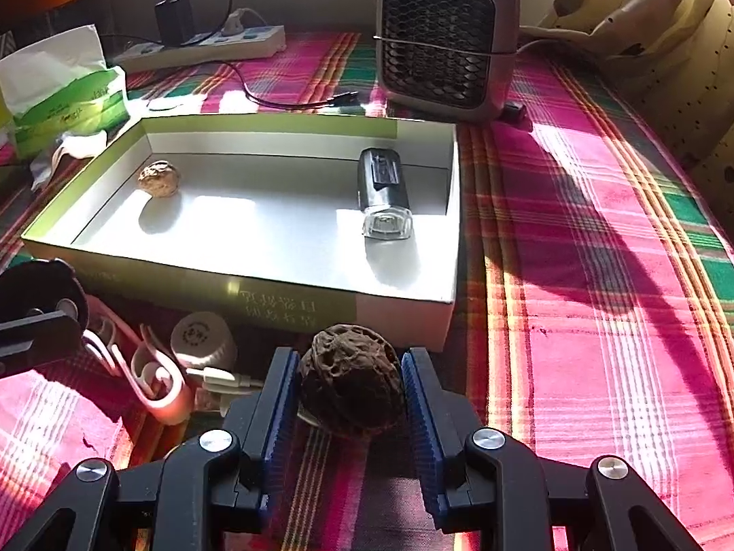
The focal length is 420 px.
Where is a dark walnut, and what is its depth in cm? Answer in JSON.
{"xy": [349, 387], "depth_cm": 10.1}
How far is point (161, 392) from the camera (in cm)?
15.4
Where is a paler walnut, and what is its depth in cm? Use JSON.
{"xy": [160, 177], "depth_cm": 25.0}
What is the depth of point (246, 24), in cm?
52.6
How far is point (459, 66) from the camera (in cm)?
28.8
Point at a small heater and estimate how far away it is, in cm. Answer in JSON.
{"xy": [444, 37], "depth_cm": 28.1}
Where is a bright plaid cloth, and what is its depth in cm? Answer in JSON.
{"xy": [621, 275], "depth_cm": 20.2}
